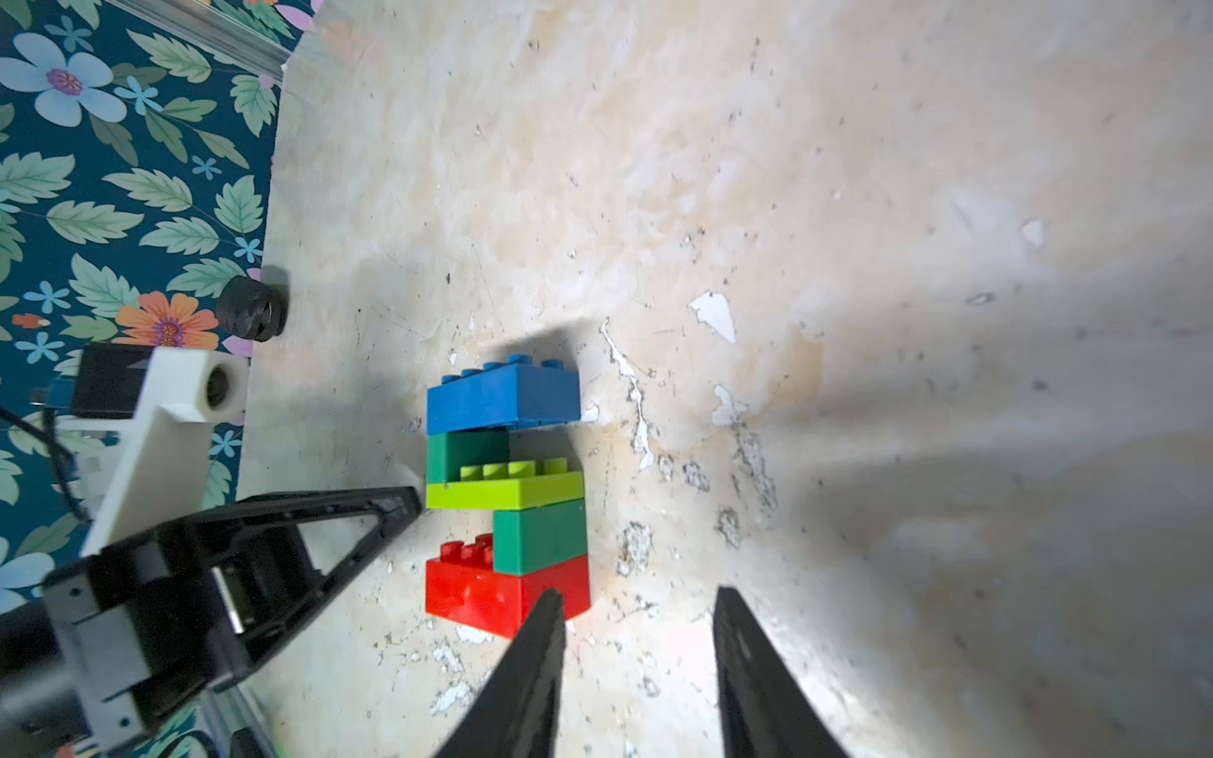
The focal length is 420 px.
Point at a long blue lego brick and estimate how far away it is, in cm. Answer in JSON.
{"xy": [515, 396], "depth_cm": 14.6}
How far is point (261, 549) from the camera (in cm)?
18.1
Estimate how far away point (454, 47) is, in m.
0.271
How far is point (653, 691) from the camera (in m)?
0.140
